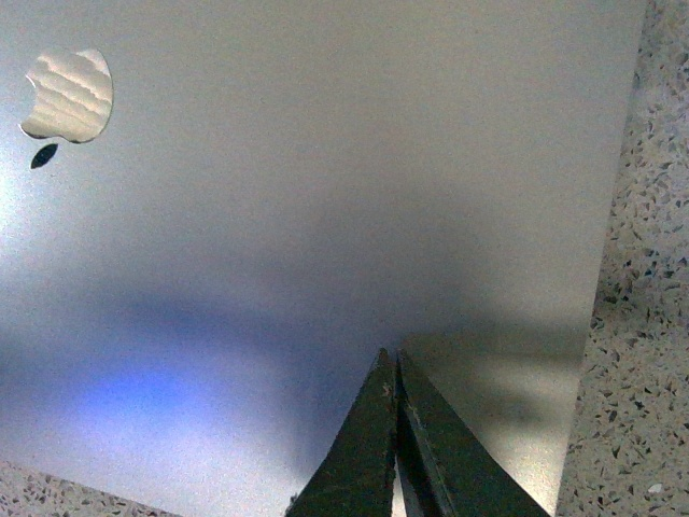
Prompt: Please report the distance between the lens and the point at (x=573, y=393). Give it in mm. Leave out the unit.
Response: 102

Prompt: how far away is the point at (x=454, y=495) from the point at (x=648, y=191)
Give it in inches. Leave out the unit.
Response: 4.0

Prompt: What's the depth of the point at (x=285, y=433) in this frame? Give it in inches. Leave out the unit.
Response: 4.2

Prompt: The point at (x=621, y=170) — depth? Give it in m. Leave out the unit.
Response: 0.115

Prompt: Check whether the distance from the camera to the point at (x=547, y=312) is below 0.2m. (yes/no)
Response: Yes

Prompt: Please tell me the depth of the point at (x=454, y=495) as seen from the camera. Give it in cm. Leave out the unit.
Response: 6.0

